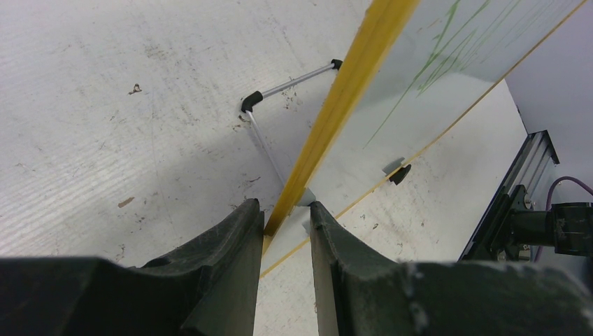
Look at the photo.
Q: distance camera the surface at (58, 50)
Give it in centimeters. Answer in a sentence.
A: The surface at (58, 50) has a depth from the camera of 22.1 cm.
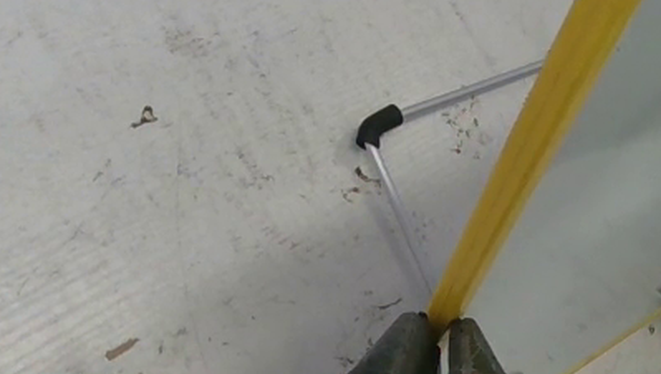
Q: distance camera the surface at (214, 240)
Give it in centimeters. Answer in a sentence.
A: The surface at (214, 240) has a depth from the camera of 30.6 cm.
